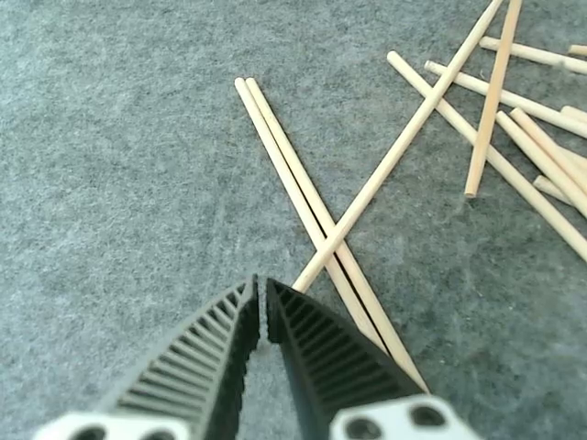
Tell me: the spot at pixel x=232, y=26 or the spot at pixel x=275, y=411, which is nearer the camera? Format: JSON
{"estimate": "spot at pixel x=275, y=411"}
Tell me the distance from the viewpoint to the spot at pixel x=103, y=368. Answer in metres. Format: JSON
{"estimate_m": 0.171}
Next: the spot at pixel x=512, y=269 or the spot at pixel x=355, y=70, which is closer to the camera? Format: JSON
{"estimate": "spot at pixel x=512, y=269"}
